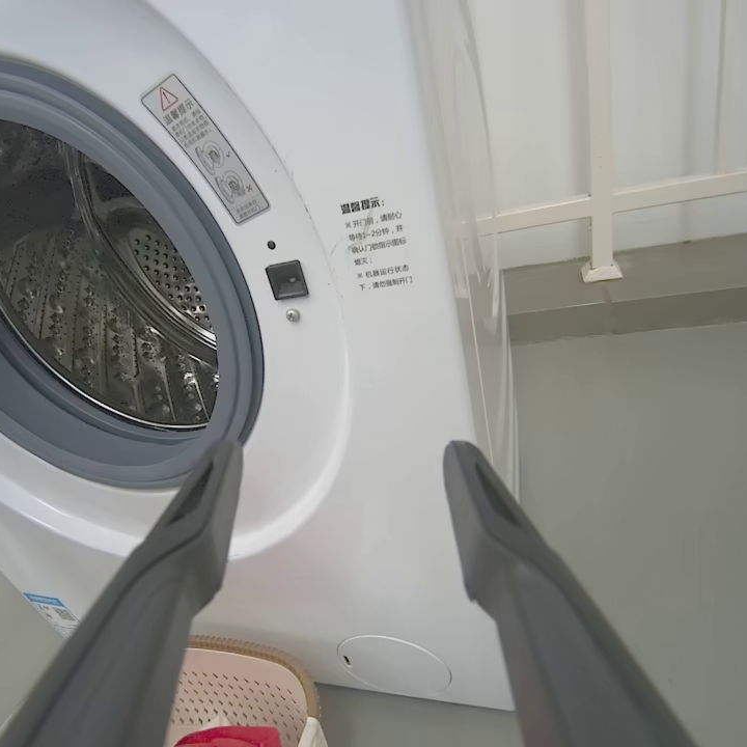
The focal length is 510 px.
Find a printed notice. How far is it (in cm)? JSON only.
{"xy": [376, 221], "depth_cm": 23.9}
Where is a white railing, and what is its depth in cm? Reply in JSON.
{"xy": [611, 200], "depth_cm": 86.1}
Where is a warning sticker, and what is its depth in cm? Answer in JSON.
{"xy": [168, 100], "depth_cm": 25.3}
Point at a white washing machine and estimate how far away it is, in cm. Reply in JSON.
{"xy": [117, 209], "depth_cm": 66.2}
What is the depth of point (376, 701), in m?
0.492
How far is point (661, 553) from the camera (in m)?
0.545
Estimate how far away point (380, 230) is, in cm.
24.1
